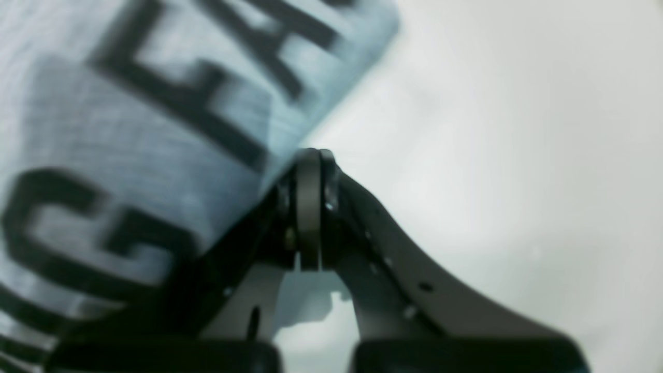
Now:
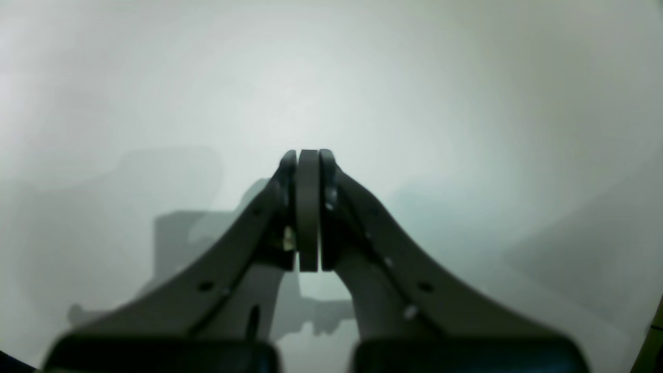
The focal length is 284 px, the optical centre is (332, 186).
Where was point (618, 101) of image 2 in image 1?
out of view
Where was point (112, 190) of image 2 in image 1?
out of view
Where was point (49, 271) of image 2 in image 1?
out of view
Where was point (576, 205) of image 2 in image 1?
out of view
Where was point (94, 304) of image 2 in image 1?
out of view
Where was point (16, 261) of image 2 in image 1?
out of view
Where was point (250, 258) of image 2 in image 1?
on the gripper
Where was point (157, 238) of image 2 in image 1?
out of view
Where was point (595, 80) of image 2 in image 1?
out of view
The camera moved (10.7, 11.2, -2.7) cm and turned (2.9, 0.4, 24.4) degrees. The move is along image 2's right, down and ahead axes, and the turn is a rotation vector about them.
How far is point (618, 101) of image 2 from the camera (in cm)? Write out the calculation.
Same point in image 1: out of view, so can't triangulate
Depth: about 23.0 cm
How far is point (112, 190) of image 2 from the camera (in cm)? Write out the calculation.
Same point in image 1: out of view, so can't triangulate
Depth: about 14.5 cm
